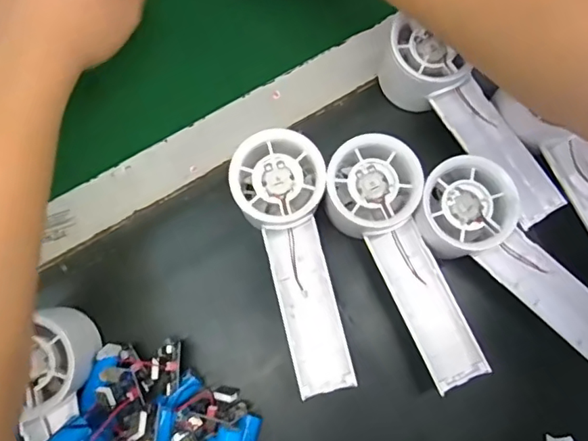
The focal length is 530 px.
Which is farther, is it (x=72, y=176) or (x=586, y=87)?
(x=72, y=176)

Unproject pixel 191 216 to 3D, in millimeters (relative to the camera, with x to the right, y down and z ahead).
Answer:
(-71, -3, 369)

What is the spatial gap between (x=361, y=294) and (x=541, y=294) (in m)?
0.113

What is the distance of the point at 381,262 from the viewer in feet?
1.081

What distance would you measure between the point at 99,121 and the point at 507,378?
0.363 meters

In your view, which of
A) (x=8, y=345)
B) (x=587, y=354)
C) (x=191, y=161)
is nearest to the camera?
(x=8, y=345)

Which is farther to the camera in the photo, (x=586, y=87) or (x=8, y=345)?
(x=586, y=87)

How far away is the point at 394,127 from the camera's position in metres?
0.376

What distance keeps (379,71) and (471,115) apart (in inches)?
2.91

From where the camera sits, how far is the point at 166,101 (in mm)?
459

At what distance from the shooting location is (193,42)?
45.2 centimetres

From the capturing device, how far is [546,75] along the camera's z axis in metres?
0.263

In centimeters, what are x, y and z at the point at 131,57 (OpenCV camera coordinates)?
(-13.5, -13.6, 43.7)

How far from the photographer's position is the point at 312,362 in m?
0.323

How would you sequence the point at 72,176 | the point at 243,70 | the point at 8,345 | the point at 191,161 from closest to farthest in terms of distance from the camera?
the point at 8,345
the point at 191,161
the point at 72,176
the point at 243,70

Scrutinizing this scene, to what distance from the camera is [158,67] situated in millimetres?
449

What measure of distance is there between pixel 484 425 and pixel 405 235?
0.135m

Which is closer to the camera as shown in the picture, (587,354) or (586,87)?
(586,87)

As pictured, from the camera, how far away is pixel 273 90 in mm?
380

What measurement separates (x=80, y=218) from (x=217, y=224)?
0.093 meters

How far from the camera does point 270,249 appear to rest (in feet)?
1.076

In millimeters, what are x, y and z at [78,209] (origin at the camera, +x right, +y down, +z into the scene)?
(-147, -8, 362)

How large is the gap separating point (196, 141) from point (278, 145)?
77mm
